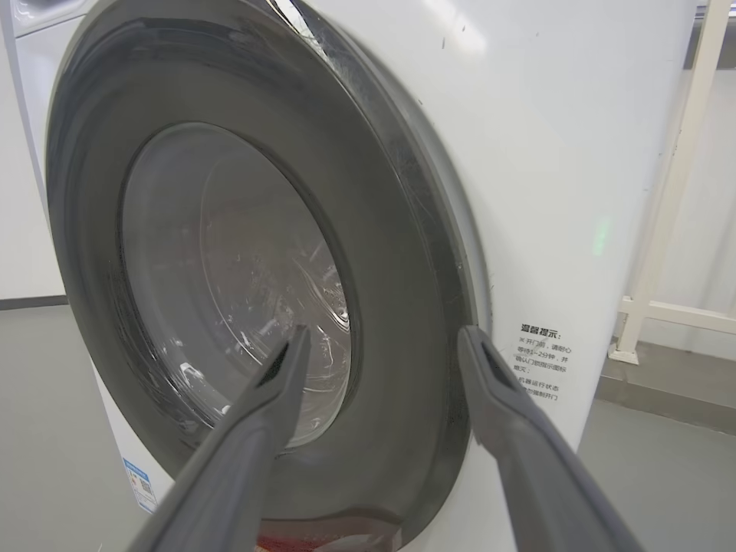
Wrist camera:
Query: Looking at this photo, would you say the spot at pixel (600,271) is nearer to the camera than the spot at pixel (370,59)? True or false?
Result: true
Query: what is distance of the spot at pixel (547,257) to the camera
(Unit: m)
Result: approximately 0.208 m
Query: Taking depth into account, what's the distance between the spot at pixel (370,59) and the spot at pixel (669,309)? (Unit: m)
Result: approximately 1.076 m
Query: What is the distance between the camera and the spot at pixel (364,234)? (Unit: m)
Result: approximately 0.215 m
